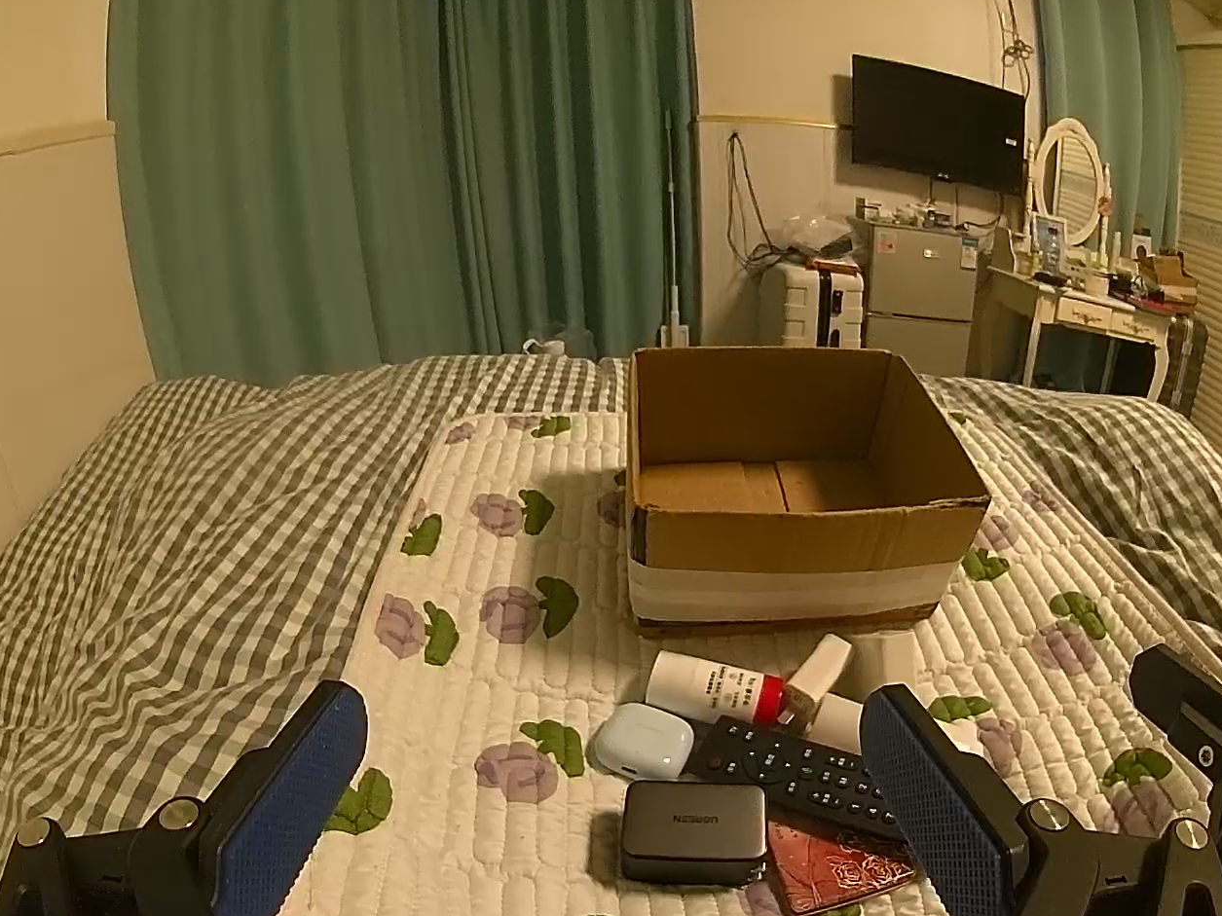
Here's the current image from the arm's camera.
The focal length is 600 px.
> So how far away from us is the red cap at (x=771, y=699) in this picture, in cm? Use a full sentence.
From the lens, the red cap at (x=771, y=699) is about 31.4 cm away.
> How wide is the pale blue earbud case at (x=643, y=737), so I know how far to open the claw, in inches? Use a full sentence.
Edge to edge, the pale blue earbud case at (x=643, y=737) spans 2.0 in.
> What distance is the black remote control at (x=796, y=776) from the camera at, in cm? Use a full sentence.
The distance between the lens and the black remote control at (x=796, y=776) is 27.2 cm.
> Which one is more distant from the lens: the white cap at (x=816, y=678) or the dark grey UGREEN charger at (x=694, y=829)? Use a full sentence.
Between the white cap at (x=816, y=678) and the dark grey UGREEN charger at (x=694, y=829), the object deeper in the scene is the white cap.
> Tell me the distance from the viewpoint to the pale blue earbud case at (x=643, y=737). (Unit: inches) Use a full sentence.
Along the camera's viewing axis, the pale blue earbud case at (x=643, y=737) is 12.0 in out.
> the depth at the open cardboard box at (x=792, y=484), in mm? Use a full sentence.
The z-distance from the camera to the open cardboard box at (x=792, y=484) is 483 mm.
